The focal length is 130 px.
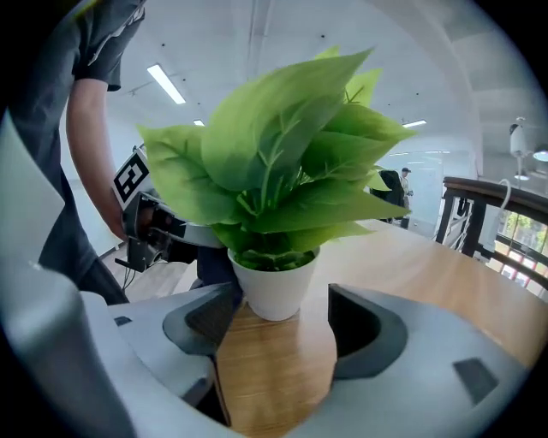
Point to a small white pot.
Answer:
(274, 287)

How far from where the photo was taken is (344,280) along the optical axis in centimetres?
24.2
